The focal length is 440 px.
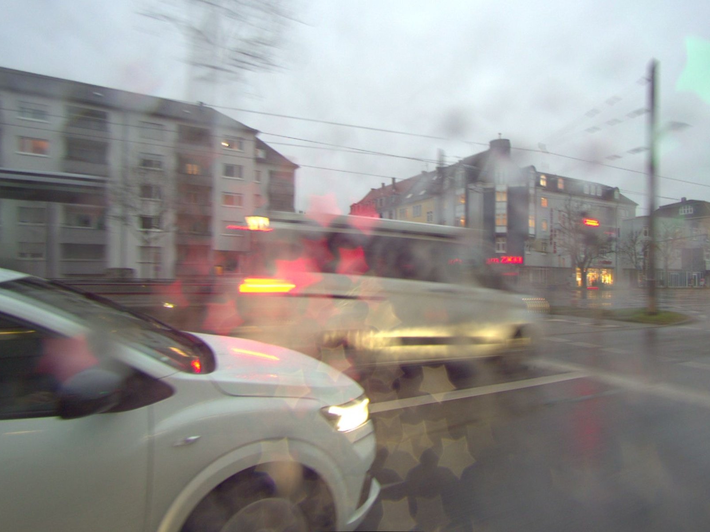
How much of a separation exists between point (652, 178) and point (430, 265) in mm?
12630

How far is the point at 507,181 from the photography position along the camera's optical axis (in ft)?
191

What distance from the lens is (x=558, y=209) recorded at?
6482cm

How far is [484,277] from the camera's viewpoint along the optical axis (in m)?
5.98

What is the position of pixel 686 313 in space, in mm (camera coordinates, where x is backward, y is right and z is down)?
(-14717, 11586, 1593)

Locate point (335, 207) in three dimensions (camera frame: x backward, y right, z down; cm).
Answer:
(-505, -22, -65)

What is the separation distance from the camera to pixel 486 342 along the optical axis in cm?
611

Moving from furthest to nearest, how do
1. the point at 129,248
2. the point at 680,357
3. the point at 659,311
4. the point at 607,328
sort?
the point at 129,248, the point at 659,311, the point at 607,328, the point at 680,357

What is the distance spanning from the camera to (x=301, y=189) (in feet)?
16.1

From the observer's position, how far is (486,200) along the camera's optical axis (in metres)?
58.8

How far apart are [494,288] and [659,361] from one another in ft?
10.6

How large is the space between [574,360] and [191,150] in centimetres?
751

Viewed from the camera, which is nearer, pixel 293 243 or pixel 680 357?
pixel 293 243

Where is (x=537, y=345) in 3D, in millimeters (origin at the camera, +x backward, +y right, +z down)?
(-6451, 2753, 1155)

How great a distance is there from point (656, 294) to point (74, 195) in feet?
54.0

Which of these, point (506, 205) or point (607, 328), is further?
point (506, 205)

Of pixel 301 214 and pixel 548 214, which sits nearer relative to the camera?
pixel 301 214

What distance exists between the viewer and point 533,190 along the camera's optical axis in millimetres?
60500

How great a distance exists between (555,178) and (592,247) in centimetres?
5843

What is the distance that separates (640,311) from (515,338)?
35.0ft

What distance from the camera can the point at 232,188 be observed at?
140 ft

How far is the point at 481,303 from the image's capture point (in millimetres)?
6051

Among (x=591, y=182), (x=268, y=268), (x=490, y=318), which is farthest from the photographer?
(x=591, y=182)
